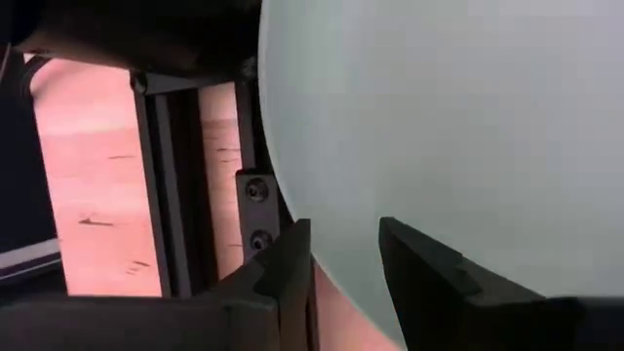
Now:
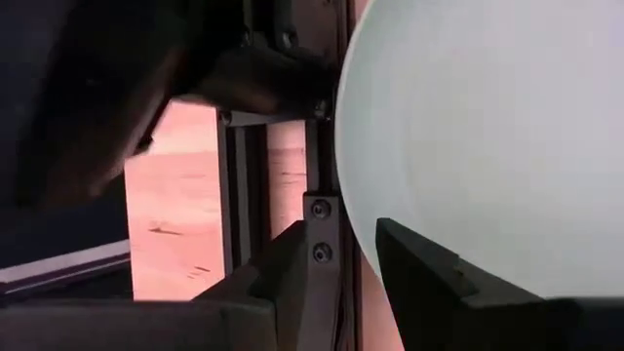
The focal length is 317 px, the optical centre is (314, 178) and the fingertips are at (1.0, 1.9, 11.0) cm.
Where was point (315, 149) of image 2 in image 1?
[248, 118]
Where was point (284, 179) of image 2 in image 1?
[221, 157]
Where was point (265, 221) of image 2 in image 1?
[202, 207]
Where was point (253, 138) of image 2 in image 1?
[179, 108]
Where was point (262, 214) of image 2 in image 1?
[198, 198]
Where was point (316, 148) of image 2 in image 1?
[249, 117]
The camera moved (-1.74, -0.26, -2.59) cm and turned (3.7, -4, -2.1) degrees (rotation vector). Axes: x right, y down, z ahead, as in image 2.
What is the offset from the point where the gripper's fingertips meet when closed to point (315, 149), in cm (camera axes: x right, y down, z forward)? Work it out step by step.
Match in image 1: (248, 118)
Lens distortion: small
Without the rotation = (248, 118) rotated by (-3.7, 4, 2.1) degrees = (273, 138)
Shift in x = 273 - 315 = -42 px
Pixels from centre = 273 - 314 = -41 px
Depth = (focal length * move right - pixels from centre * move ahead) / shift = (317 * (-1.74) - (-41) * (-2.59)) / (-42) = (-551.58 - 106.19) / (-42) = -657.77 / (-42) = 15.7 cm
Right of the camera = (x - centre x) * depth / focal length = (315 - 314) * 15.7 / 317 = 0.0 cm
Down from the camera = (y - centre y) * depth / focal length = (149 - 178) * 15.7 / 317 = -1.4 cm
From the fingertips = (right, down, depth) - fingertips = (0.0, -1.4, 15.7) - (1.0, 1.9, 11.0) = (-1.0, -3.3, 4.7) cm
Between the fingers? no
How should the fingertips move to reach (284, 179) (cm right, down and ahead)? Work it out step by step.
Match in image 1: (221, 157)
Lens distortion: small
Without the rotation = (221, 157) rotated by (-3.7, 4, 2.1) degrees = (245, 175)
Shift in x = 245 - 284 = -39 px
Pixels from centre = 245 - 314 = -69 px
Depth = (focal length * move right - pixels from centre * move ahead) / shift = (317 * (-1.74) - (-69) * (-2.59)) / (-39) = (-551.58 - 178.71) / (-39) = -730.29 / (-39) = 18.7 cm
Right of the camera = (x - centre x) * depth / focal length = (284 - 314) * 18.7 / 317 = -1.8 cm
Down from the camera = (y - centre y) * depth / focal length = (179 - 178) * 18.7 / 317 = 0.1 cm
From the fingertips = (right, down, depth) - fingertips = (-1.8, 0.1, 18.7) - (1.0, 1.9, 11.0) = (-2.8, -1.8, 7.7) cm
Between the fingers? no
